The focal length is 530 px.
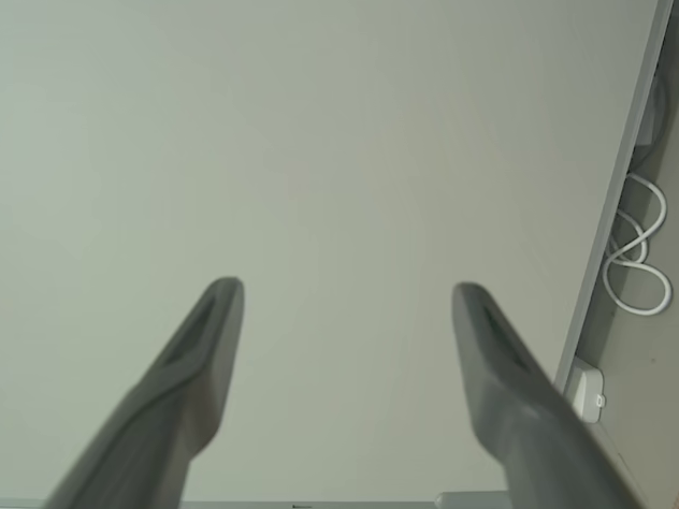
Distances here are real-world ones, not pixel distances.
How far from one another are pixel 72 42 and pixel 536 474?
0.706 m

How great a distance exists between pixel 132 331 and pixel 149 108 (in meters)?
0.331

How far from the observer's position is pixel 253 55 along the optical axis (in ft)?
2.098

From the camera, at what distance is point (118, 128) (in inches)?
26.24

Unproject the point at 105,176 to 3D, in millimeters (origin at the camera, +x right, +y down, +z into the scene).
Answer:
(-304, -101, 691)

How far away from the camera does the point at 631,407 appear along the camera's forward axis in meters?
0.789

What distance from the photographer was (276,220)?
72.9 centimetres

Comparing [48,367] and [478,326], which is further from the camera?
[48,367]

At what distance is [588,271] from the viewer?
78.7cm

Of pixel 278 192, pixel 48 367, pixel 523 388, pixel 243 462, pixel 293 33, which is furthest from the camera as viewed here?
pixel 243 462

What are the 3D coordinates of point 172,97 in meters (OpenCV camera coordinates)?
(-0.206, -0.193, 0.655)

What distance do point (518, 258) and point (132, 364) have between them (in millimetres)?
608

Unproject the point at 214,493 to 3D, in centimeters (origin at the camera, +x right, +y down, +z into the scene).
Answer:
(-22.7, 43.2, 93.9)

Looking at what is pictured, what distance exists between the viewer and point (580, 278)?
792mm

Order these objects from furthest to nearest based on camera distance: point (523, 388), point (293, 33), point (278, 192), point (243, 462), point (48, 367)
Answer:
point (243, 462), point (48, 367), point (278, 192), point (293, 33), point (523, 388)

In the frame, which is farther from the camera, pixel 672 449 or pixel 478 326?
pixel 672 449

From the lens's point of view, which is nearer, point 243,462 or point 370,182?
point 370,182

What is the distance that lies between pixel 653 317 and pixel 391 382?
0.406 m

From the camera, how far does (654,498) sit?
0.719 m

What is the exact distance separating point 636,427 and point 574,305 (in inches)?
8.07

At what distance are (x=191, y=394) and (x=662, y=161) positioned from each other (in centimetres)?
83.6

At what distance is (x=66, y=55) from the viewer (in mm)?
628

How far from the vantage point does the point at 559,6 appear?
63.5 cm
